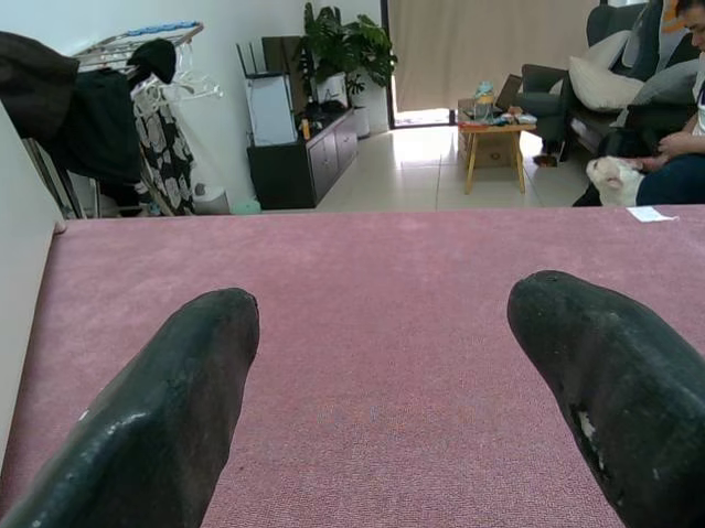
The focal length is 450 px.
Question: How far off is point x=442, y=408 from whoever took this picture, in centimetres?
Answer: 27.9 centimetres

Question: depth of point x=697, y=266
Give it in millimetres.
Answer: 403 millimetres

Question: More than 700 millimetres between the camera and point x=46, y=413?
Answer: no

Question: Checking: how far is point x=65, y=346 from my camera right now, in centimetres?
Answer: 37.2 centimetres

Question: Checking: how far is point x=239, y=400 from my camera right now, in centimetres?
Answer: 8.9 centimetres

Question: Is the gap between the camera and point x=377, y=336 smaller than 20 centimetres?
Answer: no

